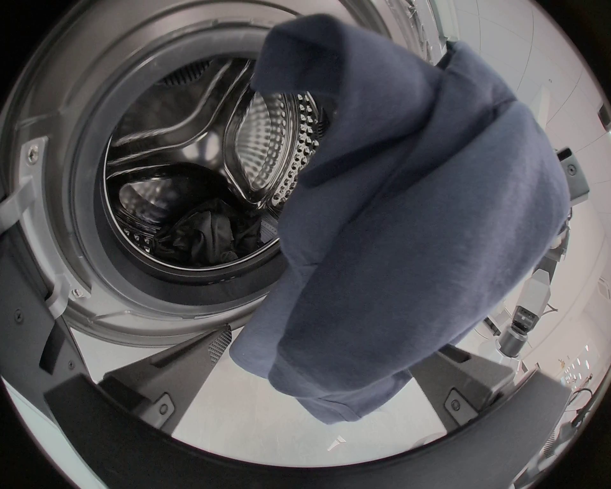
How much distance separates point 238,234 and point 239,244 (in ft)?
0.077

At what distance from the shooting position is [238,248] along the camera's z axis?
0.348 m

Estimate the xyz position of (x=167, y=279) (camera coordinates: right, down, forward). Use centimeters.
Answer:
(-17.9, 4.7, 17.5)

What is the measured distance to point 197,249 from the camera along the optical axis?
0.795 feet

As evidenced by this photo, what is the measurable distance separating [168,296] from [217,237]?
0.145 metres

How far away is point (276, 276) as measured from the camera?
0.281m

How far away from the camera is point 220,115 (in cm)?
25.9

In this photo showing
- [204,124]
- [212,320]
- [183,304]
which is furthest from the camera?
[204,124]

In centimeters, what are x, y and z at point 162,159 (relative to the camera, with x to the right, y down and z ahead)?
(-28.9, -17.1, 24.6)

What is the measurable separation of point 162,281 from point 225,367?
362 mm

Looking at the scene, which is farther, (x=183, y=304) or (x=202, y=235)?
(x=202, y=235)

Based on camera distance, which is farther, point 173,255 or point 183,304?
point 173,255

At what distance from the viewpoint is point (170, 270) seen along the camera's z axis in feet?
0.610

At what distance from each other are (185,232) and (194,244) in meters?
0.032

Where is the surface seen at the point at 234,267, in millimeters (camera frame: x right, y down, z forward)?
(-124, 43, 278)

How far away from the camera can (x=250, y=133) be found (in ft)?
1.094

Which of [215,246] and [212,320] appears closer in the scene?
[212,320]

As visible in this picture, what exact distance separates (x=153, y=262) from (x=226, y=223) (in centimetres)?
16.4

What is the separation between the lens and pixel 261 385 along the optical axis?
368mm

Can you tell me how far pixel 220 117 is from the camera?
0.865 ft

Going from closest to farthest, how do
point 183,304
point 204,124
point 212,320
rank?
1. point 183,304
2. point 212,320
3. point 204,124

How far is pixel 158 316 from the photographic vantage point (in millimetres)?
134

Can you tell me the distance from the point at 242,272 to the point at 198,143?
11.05 inches
